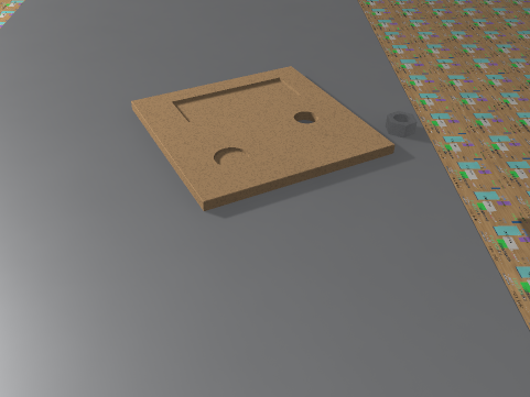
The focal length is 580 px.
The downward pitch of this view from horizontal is 38°.
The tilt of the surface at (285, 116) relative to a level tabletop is 0°.
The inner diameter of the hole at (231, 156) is 3 centimeters.
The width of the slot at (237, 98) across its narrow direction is 5 centimeters.
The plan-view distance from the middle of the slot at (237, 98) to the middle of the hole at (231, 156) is 11 centimeters.
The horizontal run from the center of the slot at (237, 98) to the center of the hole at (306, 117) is 8 centimeters.
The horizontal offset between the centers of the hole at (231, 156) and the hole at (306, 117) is 10 centimeters.
